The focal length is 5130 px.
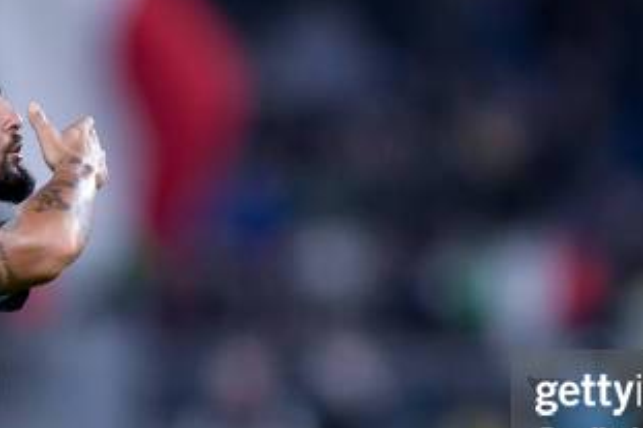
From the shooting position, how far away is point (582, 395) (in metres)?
15.0

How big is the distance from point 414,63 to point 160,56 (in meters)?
5.93

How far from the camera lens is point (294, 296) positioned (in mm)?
32315

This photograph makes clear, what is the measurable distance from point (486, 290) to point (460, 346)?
273 centimetres

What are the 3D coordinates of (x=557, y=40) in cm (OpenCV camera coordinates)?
(181, -133, 3940)

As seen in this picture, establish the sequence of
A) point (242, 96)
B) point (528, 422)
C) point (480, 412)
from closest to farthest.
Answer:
point (528, 422)
point (480, 412)
point (242, 96)

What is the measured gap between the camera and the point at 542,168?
36330 mm

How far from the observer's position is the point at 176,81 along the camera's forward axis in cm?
3315

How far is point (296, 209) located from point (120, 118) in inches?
109

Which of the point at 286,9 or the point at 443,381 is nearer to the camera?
the point at 443,381

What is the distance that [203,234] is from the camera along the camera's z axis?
33984 mm

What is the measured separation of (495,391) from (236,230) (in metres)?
5.34

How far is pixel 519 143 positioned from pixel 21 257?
91.6 feet

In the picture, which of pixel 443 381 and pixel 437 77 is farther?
pixel 437 77

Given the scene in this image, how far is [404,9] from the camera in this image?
40390mm

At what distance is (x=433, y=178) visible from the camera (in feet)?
117

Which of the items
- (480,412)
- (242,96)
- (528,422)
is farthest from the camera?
(242,96)

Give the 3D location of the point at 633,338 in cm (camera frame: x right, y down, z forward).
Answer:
(188, 75, 3092)

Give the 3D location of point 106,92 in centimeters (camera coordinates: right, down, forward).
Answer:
(-136, -77, 3257)

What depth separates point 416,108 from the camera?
123 ft

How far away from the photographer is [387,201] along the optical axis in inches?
1385

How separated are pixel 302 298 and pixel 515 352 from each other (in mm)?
2963

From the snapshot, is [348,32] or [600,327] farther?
[348,32]
